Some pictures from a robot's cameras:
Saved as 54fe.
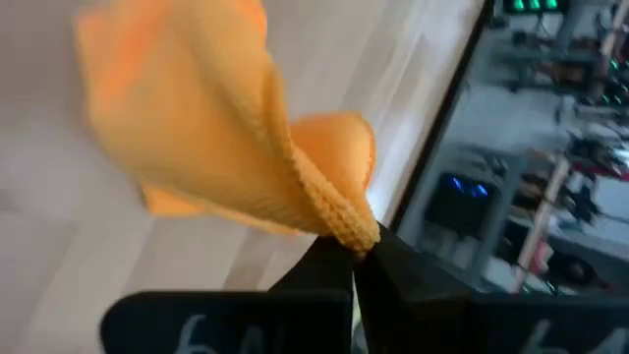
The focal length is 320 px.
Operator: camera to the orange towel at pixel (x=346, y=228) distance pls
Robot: 8.4 cm.
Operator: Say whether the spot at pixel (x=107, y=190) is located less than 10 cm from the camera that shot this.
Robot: No.
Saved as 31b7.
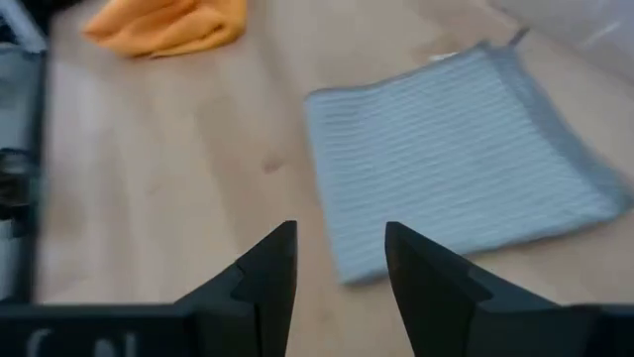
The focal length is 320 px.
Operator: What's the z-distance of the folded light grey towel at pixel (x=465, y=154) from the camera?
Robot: 26.5 cm.
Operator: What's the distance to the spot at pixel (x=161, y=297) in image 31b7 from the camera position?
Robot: 26.5 cm.
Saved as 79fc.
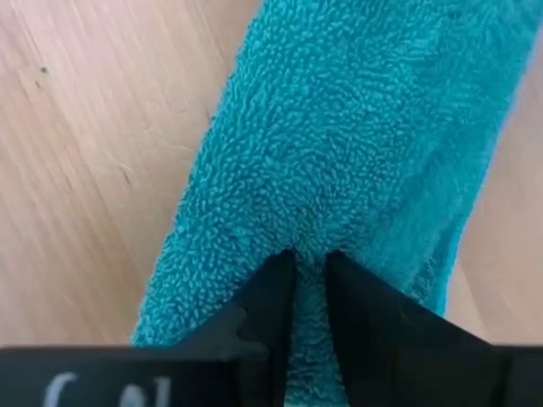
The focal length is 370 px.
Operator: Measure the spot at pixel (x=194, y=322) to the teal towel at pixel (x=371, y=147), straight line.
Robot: 6.7 cm.
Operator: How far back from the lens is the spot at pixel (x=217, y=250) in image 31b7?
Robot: 27.5 cm.
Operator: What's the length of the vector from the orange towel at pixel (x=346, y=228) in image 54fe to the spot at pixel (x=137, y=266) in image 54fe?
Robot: 22.8 cm.
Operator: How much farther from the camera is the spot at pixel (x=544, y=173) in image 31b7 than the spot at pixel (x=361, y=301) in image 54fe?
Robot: 16.1 cm.
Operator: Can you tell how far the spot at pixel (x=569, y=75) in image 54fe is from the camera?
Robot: 271.2 cm.
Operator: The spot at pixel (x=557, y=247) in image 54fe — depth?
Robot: 269.6 cm.
